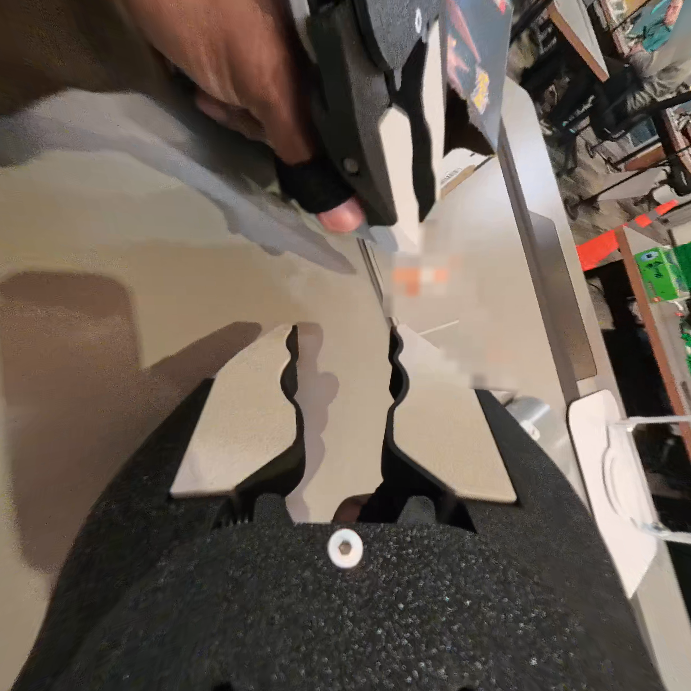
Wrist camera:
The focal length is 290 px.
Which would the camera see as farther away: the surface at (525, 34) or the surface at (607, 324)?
surface at (525, 34)

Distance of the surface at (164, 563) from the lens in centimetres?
4.8

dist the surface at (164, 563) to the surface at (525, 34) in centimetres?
561.4

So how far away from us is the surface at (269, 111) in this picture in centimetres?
10.5

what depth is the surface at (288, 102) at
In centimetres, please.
10.3

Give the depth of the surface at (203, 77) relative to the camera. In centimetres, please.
10.3

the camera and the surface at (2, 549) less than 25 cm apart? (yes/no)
Yes.

